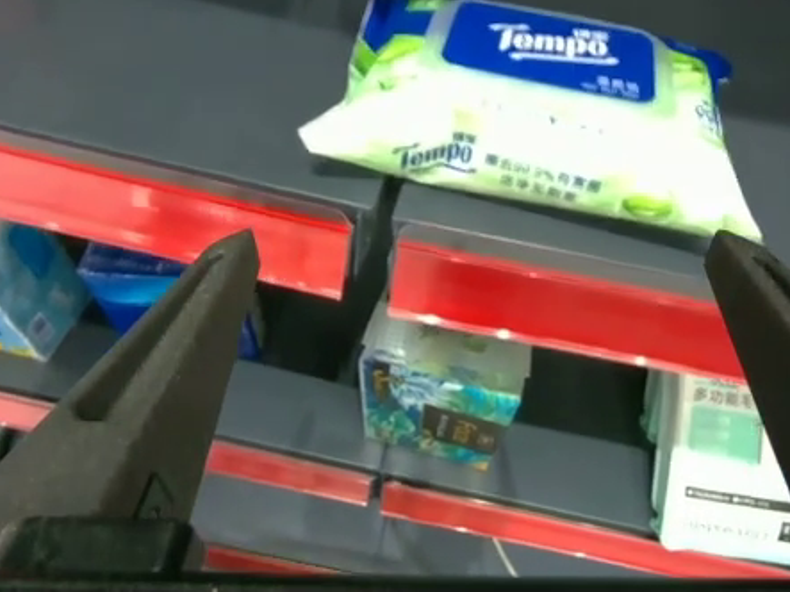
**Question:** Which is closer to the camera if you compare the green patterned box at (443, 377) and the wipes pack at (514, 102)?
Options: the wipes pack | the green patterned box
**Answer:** the wipes pack

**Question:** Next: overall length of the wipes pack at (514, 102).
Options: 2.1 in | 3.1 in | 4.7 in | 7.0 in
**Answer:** 7.0 in

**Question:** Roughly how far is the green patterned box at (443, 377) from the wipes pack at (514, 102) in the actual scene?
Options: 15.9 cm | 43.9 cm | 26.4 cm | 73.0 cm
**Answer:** 26.4 cm

